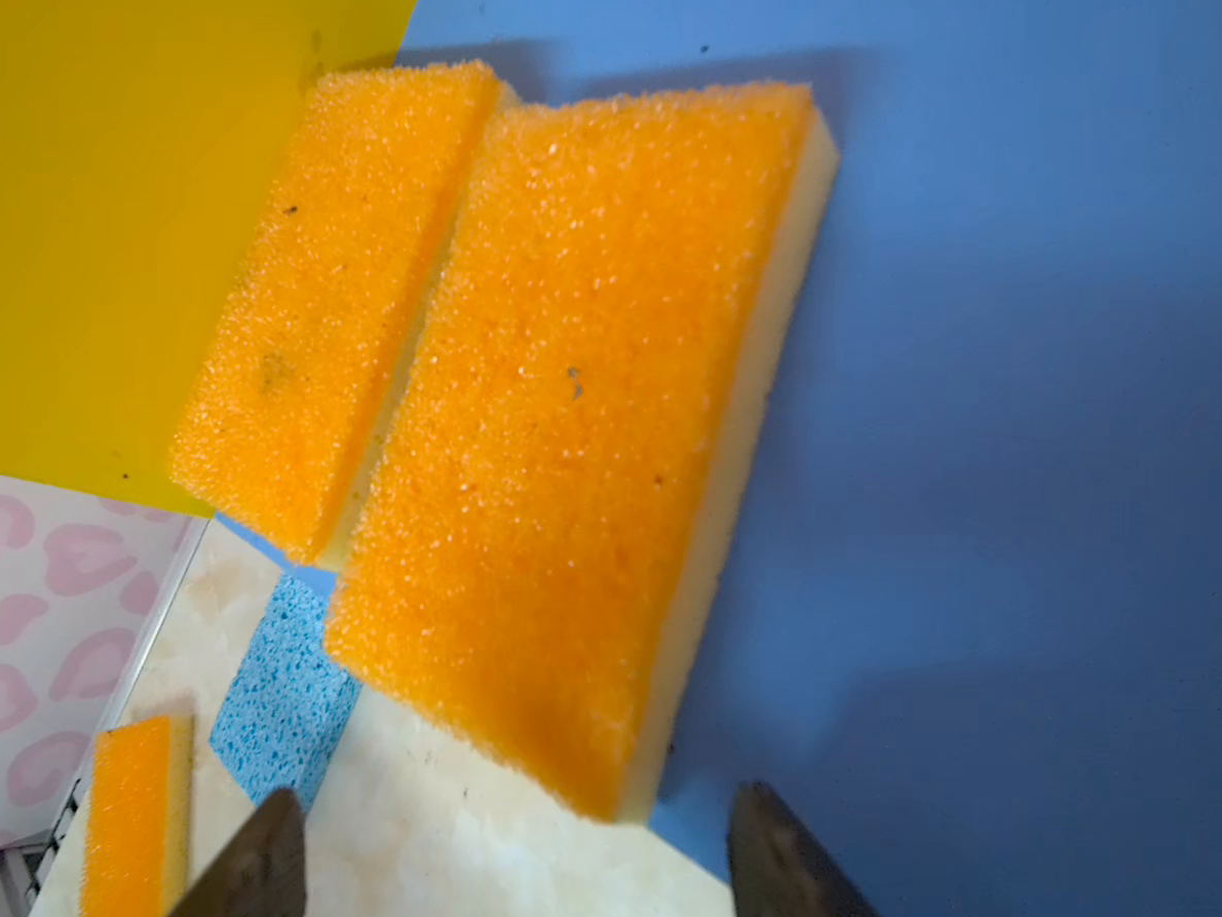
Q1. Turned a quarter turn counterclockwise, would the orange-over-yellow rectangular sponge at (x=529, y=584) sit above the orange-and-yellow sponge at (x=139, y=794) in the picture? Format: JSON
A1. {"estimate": "yes"}

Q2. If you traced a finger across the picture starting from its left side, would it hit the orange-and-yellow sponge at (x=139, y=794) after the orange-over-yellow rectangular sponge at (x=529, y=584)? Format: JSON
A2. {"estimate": "no"}

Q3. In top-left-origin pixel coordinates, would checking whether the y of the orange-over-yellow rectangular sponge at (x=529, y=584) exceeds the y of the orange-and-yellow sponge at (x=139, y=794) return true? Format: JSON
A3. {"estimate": "no"}

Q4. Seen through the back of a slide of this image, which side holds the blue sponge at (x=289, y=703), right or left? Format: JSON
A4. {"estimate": "right"}

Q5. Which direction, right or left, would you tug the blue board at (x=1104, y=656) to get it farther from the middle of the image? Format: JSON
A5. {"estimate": "right"}

